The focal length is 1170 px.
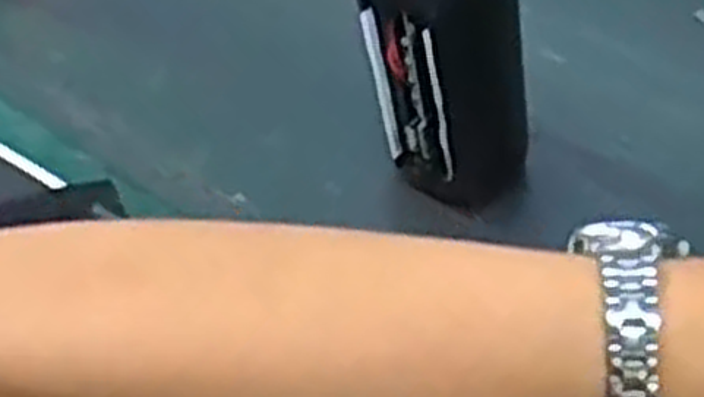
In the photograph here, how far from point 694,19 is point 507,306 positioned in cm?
35.4

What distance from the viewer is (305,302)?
28.9 centimetres

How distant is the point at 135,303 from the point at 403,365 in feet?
0.217

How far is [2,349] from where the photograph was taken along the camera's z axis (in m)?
0.279

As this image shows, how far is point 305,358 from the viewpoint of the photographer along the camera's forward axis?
0.941 feet

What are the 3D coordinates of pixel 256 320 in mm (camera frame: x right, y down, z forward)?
(-23, 29, 287)

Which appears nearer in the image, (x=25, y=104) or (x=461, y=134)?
(x=461, y=134)

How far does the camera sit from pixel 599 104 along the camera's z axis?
0.592m

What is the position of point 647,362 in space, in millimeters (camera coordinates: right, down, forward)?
(73, 41, 285)

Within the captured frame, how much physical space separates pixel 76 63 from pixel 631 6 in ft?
0.966

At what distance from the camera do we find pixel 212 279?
29.3 cm

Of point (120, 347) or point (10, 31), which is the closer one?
point (120, 347)

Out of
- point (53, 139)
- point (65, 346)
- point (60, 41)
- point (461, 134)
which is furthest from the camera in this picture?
point (60, 41)

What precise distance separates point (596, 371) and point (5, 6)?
48.7 centimetres

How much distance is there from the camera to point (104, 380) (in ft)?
0.933

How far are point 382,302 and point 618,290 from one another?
0.058 meters

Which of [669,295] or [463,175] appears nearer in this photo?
[669,295]

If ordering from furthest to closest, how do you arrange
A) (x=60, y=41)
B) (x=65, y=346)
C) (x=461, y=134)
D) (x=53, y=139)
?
1. (x=60, y=41)
2. (x=53, y=139)
3. (x=461, y=134)
4. (x=65, y=346)

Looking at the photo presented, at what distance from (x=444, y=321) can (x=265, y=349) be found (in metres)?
0.044

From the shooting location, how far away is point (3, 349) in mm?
279

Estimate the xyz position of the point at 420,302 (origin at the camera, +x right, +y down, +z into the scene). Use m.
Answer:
(0.017, 0.026, 0.291)

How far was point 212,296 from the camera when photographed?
0.289m

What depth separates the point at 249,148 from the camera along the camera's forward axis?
1.965 feet
